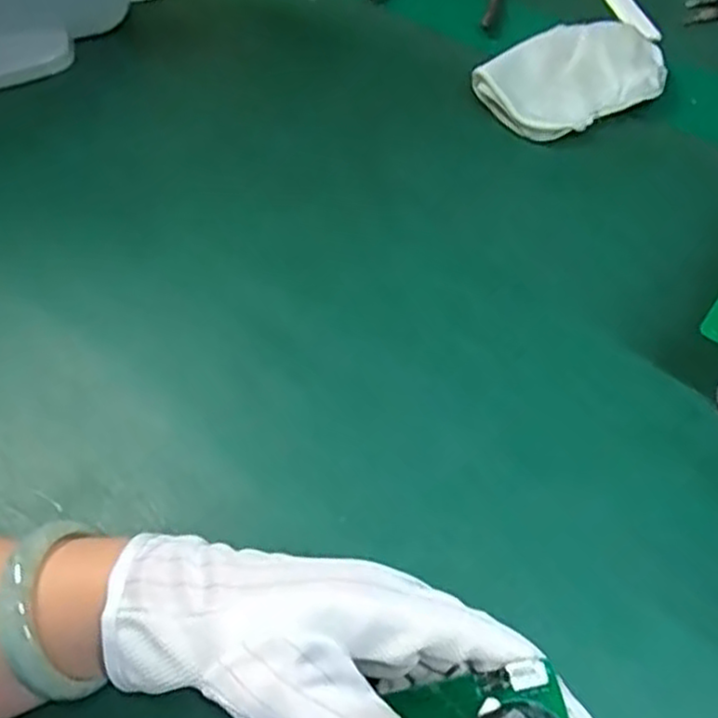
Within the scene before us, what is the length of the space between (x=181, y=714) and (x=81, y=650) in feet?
0.163

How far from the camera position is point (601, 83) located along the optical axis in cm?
50.0

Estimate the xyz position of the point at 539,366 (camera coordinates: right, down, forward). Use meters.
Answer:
(0.103, 0.004, 0.406)

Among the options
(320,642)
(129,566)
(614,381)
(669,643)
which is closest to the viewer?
(320,642)

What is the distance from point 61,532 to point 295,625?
0.385ft

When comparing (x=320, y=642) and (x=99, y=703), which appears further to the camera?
(x=99, y=703)

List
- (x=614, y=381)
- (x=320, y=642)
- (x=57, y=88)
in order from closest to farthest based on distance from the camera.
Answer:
(x=320, y=642)
(x=614, y=381)
(x=57, y=88)

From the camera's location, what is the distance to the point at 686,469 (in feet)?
1.211

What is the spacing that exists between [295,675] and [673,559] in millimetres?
202

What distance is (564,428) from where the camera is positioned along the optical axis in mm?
386

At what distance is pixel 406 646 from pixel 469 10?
508 millimetres

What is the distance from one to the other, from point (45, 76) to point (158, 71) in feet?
0.279

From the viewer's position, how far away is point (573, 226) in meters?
0.456

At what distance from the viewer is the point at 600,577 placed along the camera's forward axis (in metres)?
0.346

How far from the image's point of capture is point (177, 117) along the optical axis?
569 millimetres

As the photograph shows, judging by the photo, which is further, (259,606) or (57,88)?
(57,88)

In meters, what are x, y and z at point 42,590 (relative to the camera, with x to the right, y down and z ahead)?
(-0.122, 0.089, 0.280)

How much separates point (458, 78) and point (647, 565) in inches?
14.74

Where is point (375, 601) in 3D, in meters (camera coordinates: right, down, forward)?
(0.006, 0.085, 0.255)

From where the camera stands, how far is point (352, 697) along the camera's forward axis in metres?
0.249

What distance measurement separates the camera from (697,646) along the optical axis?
325mm

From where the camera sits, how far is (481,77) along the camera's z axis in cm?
50.5

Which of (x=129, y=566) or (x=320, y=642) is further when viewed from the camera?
(x=129, y=566)
